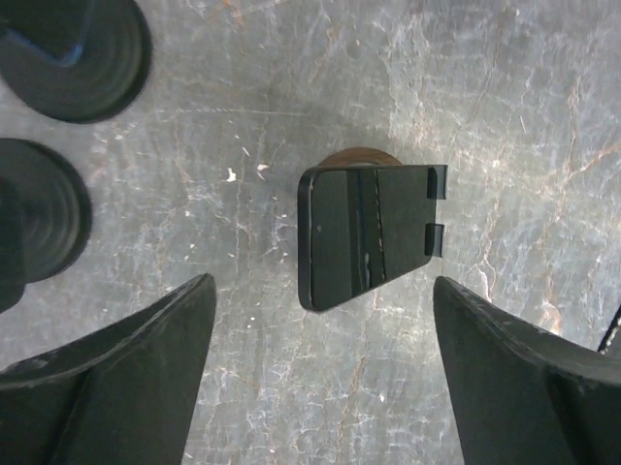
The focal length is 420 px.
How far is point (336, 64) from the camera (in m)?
0.326
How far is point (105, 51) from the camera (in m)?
0.301
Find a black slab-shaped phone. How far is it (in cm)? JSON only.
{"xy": [365, 237], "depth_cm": 23.0}
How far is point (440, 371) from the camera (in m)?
0.364
